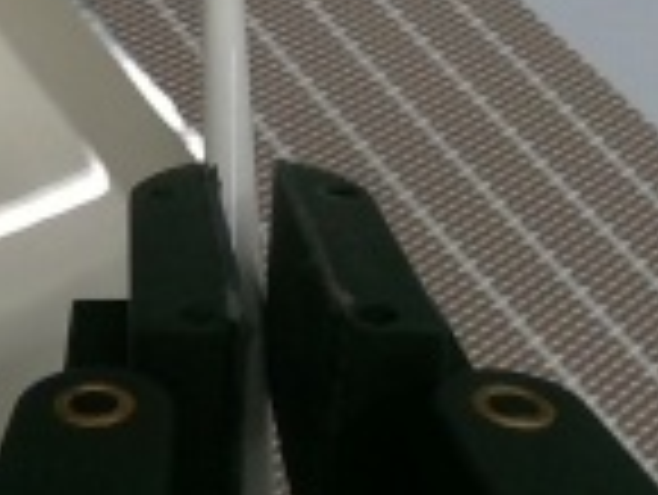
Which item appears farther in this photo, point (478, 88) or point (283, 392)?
point (478, 88)

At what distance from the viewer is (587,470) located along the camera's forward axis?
6.9 centimetres

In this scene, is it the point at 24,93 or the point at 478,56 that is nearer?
the point at 24,93

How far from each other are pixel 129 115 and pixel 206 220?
0.064 m

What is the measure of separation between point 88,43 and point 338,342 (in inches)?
3.60

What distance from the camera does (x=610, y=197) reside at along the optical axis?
0.599ft

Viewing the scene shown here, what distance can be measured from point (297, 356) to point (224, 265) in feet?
0.033

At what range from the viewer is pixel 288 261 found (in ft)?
0.304

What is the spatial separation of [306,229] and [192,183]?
15 mm

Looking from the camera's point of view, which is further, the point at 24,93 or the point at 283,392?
the point at 24,93

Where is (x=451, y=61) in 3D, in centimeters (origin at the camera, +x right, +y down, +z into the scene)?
(2.2, -3.5, 18.9)

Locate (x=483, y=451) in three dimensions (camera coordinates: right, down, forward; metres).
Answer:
(0.010, 0.014, 0.070)

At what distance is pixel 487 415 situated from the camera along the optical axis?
7.4 cm

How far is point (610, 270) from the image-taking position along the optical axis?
0.175 metres

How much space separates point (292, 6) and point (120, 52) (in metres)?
0.048

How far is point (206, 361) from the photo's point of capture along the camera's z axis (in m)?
0.077

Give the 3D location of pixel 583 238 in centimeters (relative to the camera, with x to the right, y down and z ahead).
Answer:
(4.2, -0.2, 17.7)

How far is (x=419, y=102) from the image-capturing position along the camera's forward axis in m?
0.183

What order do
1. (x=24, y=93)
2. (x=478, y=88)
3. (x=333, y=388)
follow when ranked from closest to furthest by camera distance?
(x=333, y=388)
(x=24, y=93)
(x=478, y=88)

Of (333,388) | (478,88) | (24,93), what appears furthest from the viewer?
(478,88)

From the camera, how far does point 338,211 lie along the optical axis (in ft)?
0.308

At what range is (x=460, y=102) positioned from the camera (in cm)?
18.5
